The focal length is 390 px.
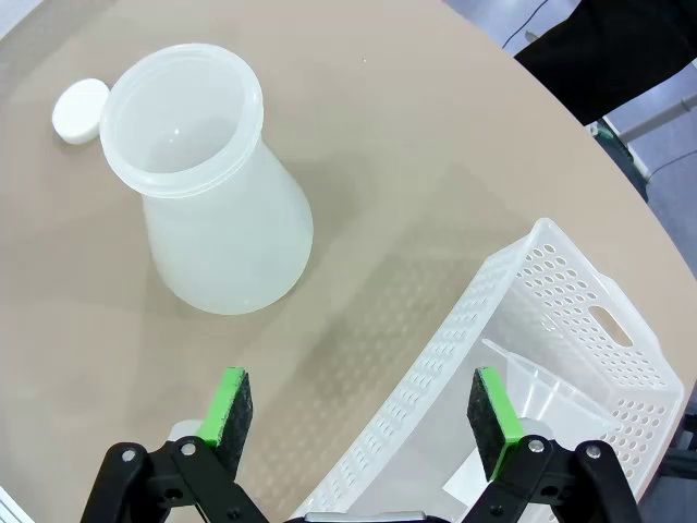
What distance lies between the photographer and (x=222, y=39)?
271mm

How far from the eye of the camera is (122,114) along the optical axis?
0.298 feet

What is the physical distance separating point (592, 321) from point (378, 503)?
0.21 meters

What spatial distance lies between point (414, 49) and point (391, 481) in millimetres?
345

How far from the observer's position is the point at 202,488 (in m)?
0.08

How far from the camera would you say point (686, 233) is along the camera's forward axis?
1.51m

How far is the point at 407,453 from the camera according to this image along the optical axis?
0.26 metres

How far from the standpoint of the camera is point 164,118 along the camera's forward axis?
0.311ft

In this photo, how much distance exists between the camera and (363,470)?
0.606 ft

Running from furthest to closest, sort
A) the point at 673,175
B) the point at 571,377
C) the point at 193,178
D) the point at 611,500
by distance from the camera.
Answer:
the point at 673,175
the point at 571,377
the point at 193,178
the point at 611,500

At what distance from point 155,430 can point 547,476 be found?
243mm

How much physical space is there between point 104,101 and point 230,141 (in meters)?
0.22

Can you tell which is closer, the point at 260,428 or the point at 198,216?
the point at 198,216

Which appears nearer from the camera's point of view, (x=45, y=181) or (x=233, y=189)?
(x=233, y=189)

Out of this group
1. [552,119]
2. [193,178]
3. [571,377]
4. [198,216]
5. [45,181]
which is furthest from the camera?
[552,119]

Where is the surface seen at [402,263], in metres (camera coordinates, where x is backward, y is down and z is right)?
(-0.274, -0.003, 0.036)

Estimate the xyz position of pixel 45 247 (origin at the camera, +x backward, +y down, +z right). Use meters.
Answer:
(-0.228, -0.015, -0.226)

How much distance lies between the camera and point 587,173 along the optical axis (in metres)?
0.32

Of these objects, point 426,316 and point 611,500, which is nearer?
point 611,500

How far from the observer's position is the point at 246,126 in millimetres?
96

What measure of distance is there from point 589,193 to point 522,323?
14.7cm

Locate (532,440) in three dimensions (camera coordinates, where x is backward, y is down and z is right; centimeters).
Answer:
(-8.9, 4.6, 4.8)

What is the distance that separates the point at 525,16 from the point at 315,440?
1.99 meters
